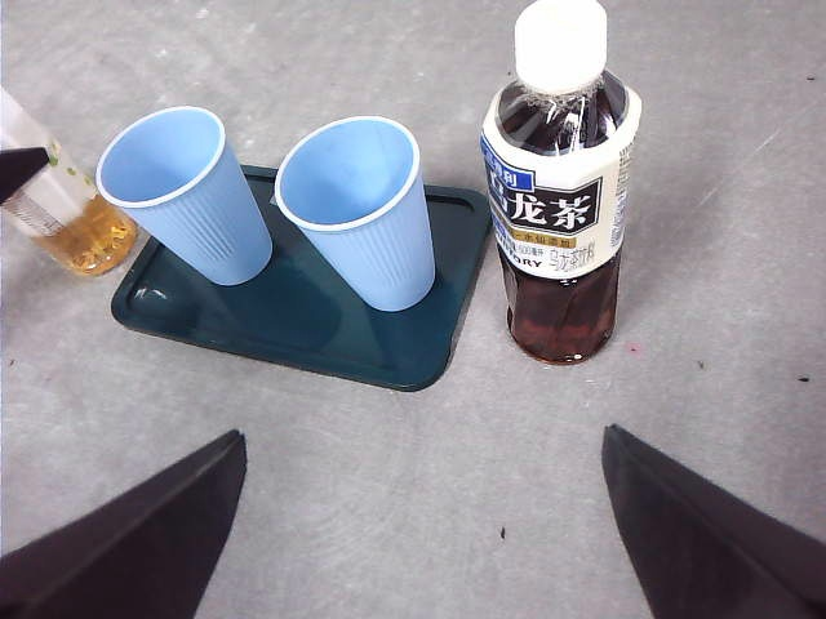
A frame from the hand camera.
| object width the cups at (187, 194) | 75 mm |
